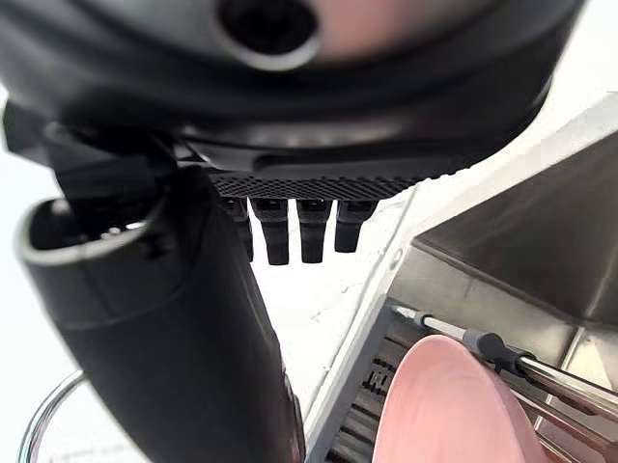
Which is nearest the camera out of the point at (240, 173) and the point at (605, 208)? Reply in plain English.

The nearer to the camera, of the point at (240, 173) and the point at (605, 208), is the point at (240, 173).

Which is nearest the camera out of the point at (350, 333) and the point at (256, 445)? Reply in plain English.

The nearer to the camera, of the point at (350, 333) and the point at (256, 445), is the point at (256, 445).

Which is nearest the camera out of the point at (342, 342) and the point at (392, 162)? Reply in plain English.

The nearer to the camera, of the point at (342, 342) and the point at (392, 162), is the point at (392, 162).

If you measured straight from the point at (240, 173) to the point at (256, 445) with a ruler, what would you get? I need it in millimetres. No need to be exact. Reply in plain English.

Going straight from the point at (240, 173) to the point at (256, 445) covers 66 mm.

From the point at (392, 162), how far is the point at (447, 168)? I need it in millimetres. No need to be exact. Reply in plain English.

A string stretched from the point at (392, 162) to the point at (447, 168) would measure 13 mm.

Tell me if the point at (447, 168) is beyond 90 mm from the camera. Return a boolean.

false

